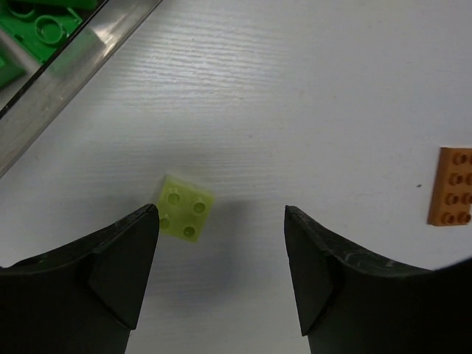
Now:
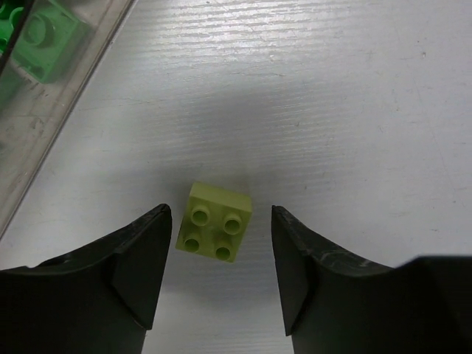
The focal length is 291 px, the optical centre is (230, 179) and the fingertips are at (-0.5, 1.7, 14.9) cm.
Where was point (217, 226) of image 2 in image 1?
[186, 208]
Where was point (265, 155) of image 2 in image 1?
[225, 158]
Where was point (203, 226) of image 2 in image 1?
[175, 206]
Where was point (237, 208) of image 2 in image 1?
[203, 194]
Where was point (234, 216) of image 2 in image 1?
[201, 200]
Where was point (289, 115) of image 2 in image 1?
[244, 129]
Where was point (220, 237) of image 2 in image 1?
[188, 217]
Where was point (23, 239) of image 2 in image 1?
out of view
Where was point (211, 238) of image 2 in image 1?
[180, 218]
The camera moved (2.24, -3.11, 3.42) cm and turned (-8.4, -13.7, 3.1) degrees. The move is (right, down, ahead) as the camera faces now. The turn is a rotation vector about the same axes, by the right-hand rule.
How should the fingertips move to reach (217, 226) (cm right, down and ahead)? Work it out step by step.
Match in image 1: (186, 208)
Lens distortion: small
With the camera's turn undone = (186, 208) rotated by (8.4, 13.7, -3.1) degrees = (257, 165)
Parallax in y = 165 - 226 = -61 px
Pixels from centre = 165 - 179 = -14 px
Depth = (focal length * move down - pixels from centre * move ahead) / parallax = (291 * (-3.11) - (-14) * 3.42) / (-61) = (-905.01 - (-47.88)) / (-61) = -857.13 / (-61) = 14.1 cm
Right of the camera = (x - centre x) * depth / focal length = (217 - 230) * 14.1 / 291 = -0.6 cm
Down from the camera = (y - centre y) * depth / focal length = (226 - 179) * 14.1 / 291 = 2.3 cm
From the fingertips = (right, down, depth) - fingertips = (-0.6, 2.3, 14.1) - (-0.5, 1.7, 14.9) = (-0.1, 0.6, -0.8) cm
Between the fingers? yes
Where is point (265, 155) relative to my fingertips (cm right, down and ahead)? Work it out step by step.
Match in image 1: (225, 158)
Lens distortion: small
With the camera's turn undone = (225, 158) rotated by (8.4, 13.7, -3.1) degrees = (294, 111)
Parallax in y = 111 - 155 = -44 px
Pixels from centre = 111 - 179 = -68 px
Depth = (focal length * move down - pixels from centre * move ahead) / parallax = (291 * (-3.11) - (-68) * 3.42) / (-44) = (-905.01 - (-232.56)) / (-44) = -672.45 / (-44) = 15.3 cm
Right of the camera = (x - centre x) * depth / focal length = (265 - 230) * 15.3 / 291 = 1.8 cm
Down from the camera = (y - centre y) * depth / focal length = (155 - 179) * 15.3 / 291 = -1.3 cm
From the fingertips = (right, down, depth) - fingertips = (1.8, -1.3, 15.3) - (-0.5, 1.7, 14.9) = (2.3, -3.0, 0.4) cm
Between the fingers? no
